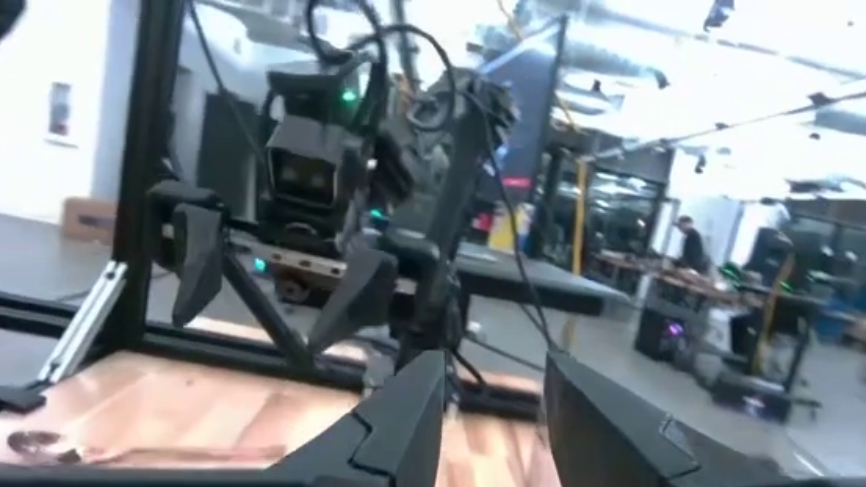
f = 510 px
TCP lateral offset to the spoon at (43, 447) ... 11.8 inches left.
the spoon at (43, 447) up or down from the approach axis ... Down.
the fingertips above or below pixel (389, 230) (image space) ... Below.
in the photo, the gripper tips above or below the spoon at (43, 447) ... Above.
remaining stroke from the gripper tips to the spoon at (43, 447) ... 7.6 inches.
